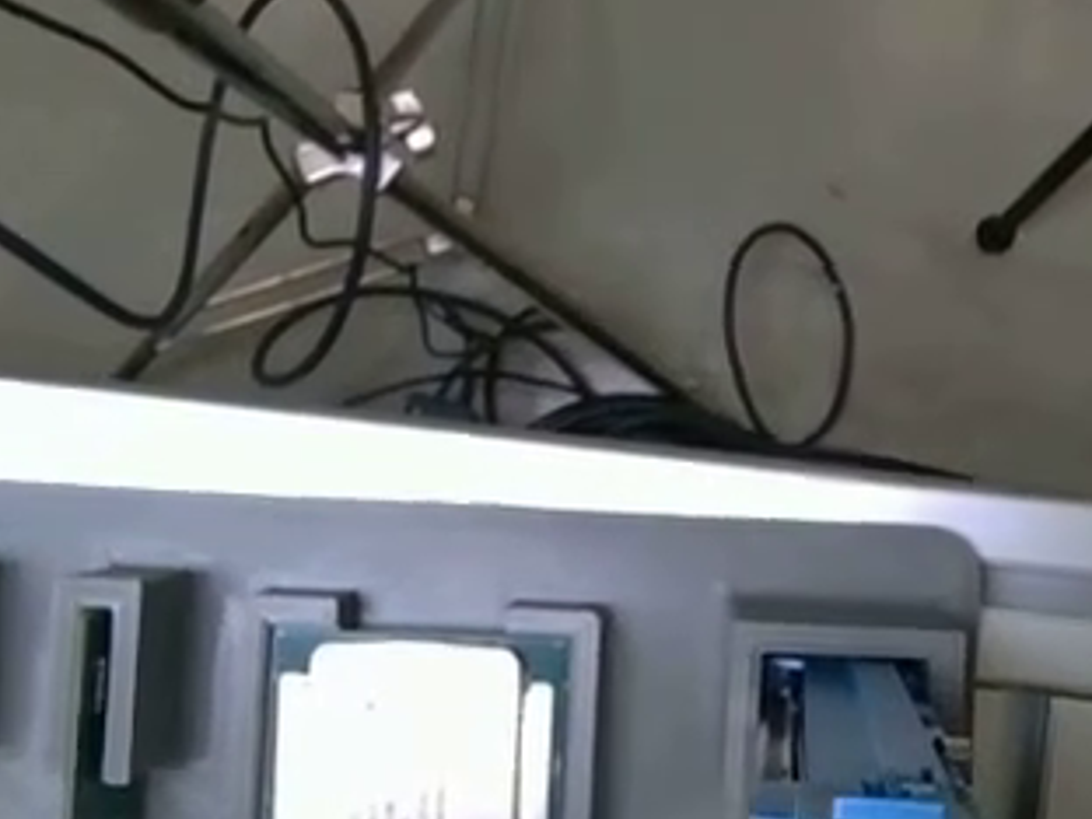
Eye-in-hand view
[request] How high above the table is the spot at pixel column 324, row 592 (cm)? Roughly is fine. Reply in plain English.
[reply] Its height is 0 cm.
